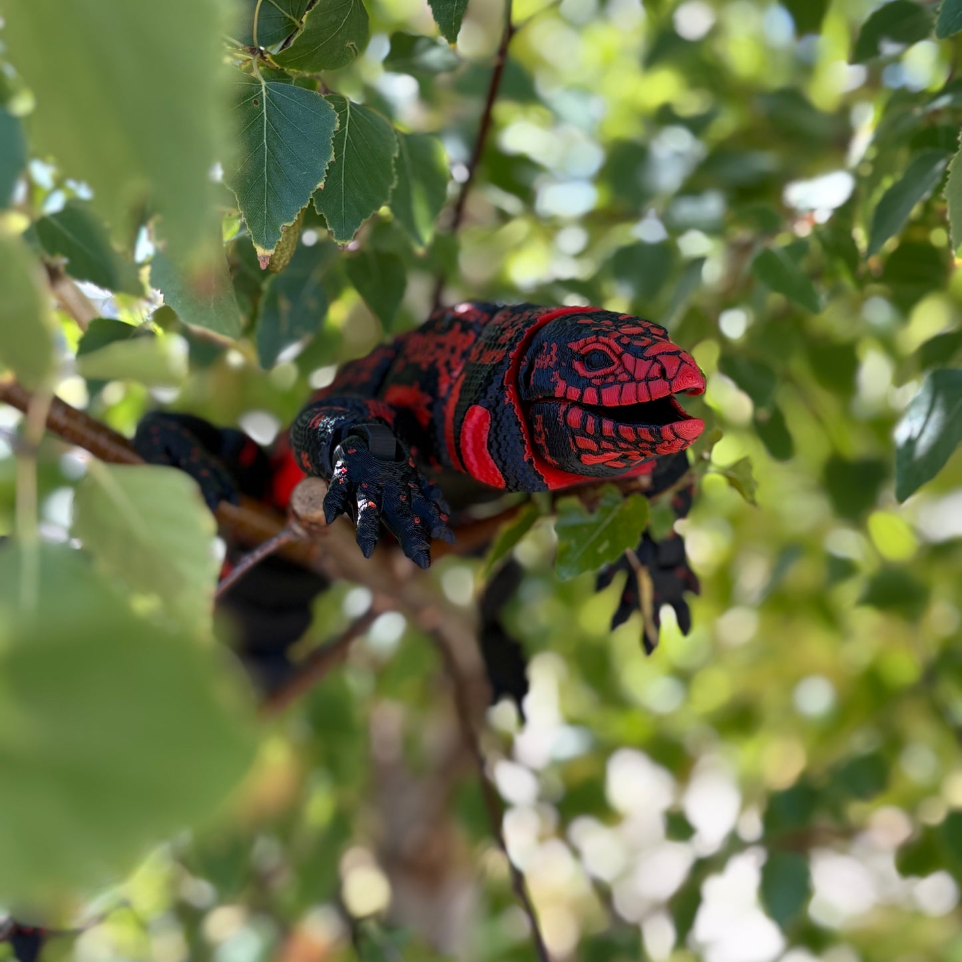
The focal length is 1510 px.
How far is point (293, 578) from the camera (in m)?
0.631
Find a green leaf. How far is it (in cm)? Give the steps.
Pixel: (278, 155)
Edge pixels: (265, 265), (285, 84)
Span in pixels = sqrt((285 - 265)^2 + (265 - 84)^2) = 182 px
Actual span: about 5.2 cm
Distance = focal length * actual span / span in pixels = 1510 * 5.2 / 182 = 43.1 cm
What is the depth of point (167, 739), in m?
0.277
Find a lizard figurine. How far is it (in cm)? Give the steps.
Pixel: (473, 429)
Edge pixels: (142, 456), (696, 417)
Span in pixels = sqrt((696 - 142)^2 + (456 - 417)^2) = 555 px
Actual span: about 17.8 cm
Distance = focal length * actual span / span in pixels = 1510 * 17.8 / 555 = 48.4 cm
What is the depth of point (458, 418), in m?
0.499
